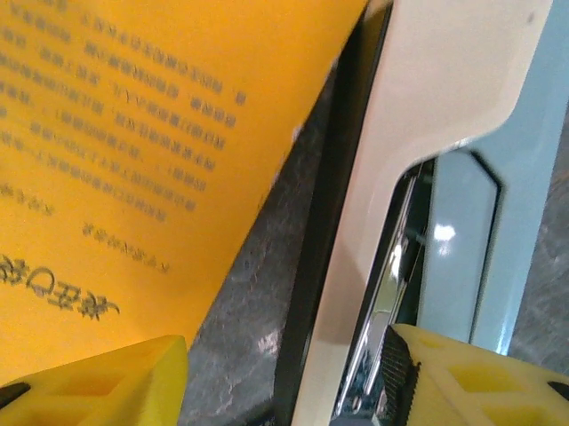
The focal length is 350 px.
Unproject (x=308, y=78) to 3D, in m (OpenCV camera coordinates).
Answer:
(0.008, -0.038, 0.097)

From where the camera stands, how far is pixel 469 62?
75 millimetres

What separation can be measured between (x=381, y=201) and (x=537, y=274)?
9.1 cm

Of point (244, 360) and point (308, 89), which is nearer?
point (308, 89)

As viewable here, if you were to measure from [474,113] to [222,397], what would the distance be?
0.137 meters

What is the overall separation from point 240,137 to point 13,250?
0.084 m

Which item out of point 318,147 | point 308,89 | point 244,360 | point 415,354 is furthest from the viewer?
point 244,360

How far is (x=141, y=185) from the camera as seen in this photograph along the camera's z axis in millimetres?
107

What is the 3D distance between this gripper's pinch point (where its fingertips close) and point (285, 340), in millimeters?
36

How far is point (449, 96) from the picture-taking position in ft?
0.252

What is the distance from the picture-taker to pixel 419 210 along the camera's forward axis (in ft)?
0.310

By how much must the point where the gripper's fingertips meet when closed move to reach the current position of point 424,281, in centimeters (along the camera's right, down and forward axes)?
(3.8, -1.6, 0.0)

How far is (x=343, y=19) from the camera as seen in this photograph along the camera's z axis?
93mm

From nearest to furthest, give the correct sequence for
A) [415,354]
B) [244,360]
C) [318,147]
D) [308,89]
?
[415,354]
[308,89]
[318,147]
[244,360]

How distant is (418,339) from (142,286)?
85 millimetres

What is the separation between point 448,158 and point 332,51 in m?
0.042

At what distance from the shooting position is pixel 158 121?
0.336 feet

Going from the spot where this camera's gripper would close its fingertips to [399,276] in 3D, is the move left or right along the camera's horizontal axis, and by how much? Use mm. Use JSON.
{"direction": "right", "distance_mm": 33}

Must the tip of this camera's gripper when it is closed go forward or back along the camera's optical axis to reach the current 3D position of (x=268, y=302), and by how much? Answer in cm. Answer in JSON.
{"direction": "forward", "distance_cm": 4.0}

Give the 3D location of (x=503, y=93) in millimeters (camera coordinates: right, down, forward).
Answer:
(50, -27, 77)

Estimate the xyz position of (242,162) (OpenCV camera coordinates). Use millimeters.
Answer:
(-11, -15, 104)

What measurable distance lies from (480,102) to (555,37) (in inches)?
0.83

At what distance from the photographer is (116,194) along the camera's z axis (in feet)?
0.355

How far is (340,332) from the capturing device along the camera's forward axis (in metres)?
0.091

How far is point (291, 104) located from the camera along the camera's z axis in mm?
99

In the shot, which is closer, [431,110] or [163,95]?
[431,110]
